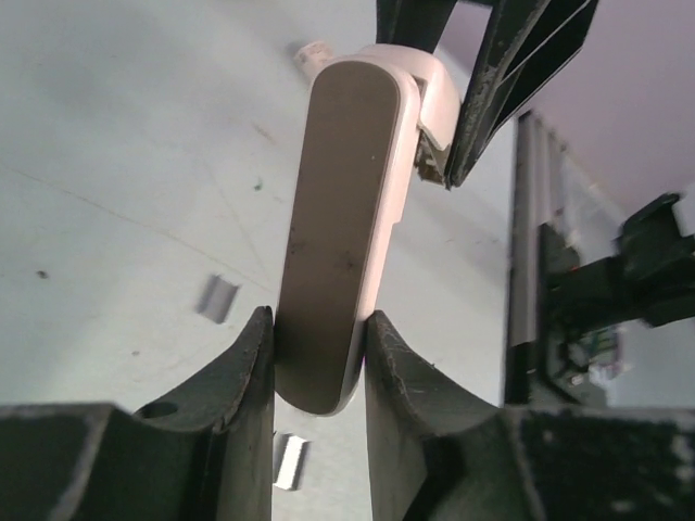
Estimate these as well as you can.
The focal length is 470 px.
is the spot at [475, 218] more distant from the lens than the spot at [648, 182] Answer: nope
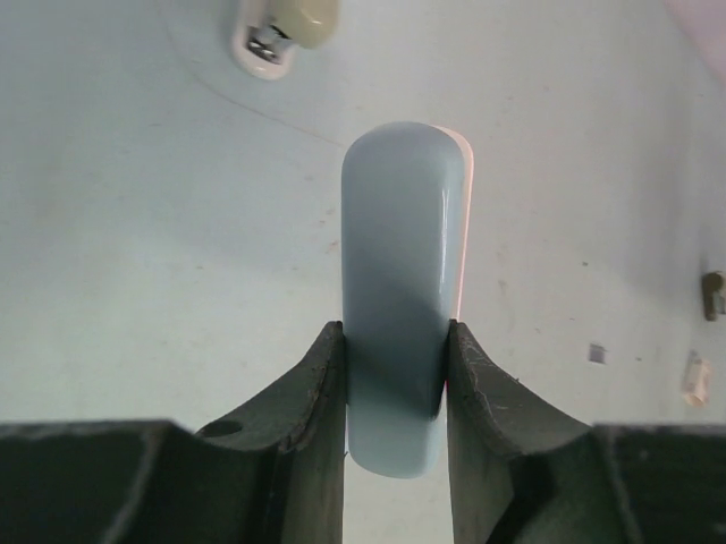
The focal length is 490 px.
is the spot at [110, 87] more distant from the lens than the spot at [294, 224] Answer: nope
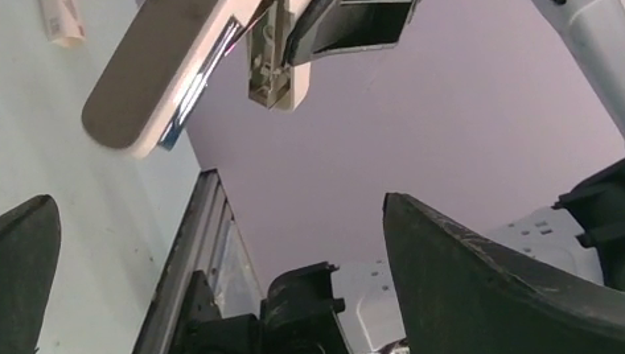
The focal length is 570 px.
is the spot at [198, 49] more distant from the lens than the spot at [550, 161] Answer: nope
